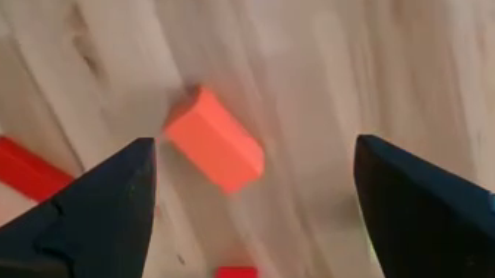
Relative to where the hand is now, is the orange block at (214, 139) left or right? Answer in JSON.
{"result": "left"}
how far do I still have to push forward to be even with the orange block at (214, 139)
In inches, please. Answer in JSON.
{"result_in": 6.1}
